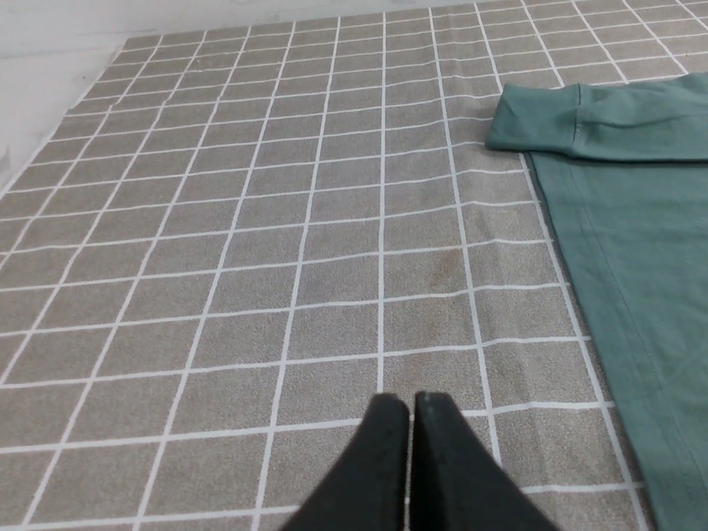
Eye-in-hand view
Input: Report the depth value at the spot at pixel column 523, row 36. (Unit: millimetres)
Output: roughly 609 mm
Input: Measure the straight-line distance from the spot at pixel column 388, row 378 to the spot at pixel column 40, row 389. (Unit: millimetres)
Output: roughly 168 mm
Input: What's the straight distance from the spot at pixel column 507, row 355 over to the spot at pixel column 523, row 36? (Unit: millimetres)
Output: roughly 407 mm
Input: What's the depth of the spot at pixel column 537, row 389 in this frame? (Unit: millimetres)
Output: roughly 284 mm
